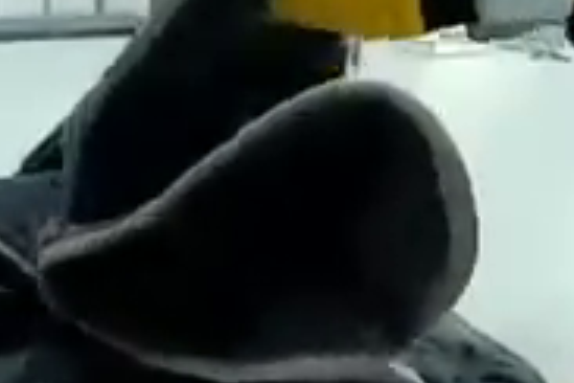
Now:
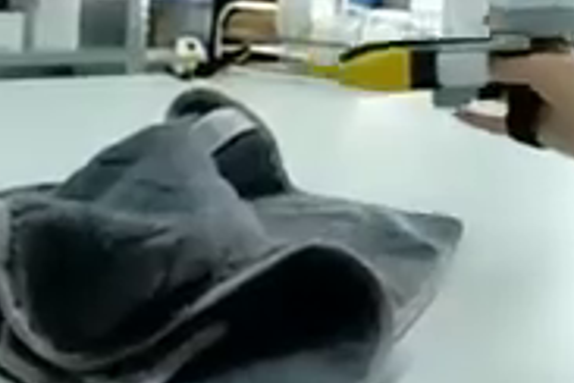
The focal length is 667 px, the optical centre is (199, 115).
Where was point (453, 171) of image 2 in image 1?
[538, 129]
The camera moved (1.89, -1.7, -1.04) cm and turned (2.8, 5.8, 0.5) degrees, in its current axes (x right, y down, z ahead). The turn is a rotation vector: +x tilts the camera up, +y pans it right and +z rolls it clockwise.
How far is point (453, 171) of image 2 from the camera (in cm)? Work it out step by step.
In image 1: (538, 129)
Lens distortion: too large to triangulate
Depth by eye ≈ 72.3 cm
